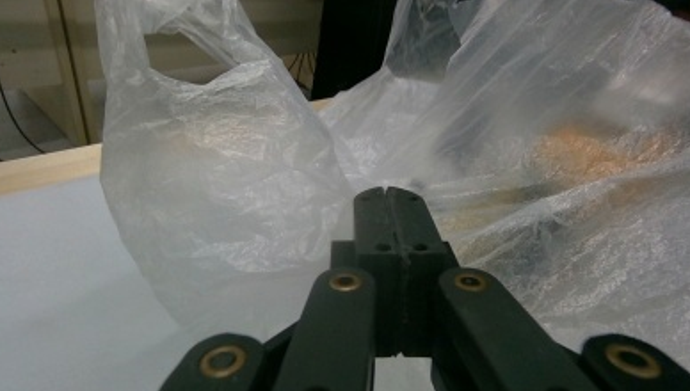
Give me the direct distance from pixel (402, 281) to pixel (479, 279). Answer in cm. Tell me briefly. Just about 1.6 centimetres.
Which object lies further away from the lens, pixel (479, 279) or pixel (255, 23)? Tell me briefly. Pixel (255, 23), by depth.
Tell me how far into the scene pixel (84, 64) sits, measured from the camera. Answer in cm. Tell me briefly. The camera is 123.1 centimetres from pixel (84, 64).
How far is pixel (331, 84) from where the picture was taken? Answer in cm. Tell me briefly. Somewhere near 151.4 centimetres.
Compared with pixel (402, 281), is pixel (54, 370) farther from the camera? yes
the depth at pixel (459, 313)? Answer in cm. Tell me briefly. Maybe 6.3 centimetres.
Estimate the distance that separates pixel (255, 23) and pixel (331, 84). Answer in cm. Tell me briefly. Straight line: 45.2 centimetres.
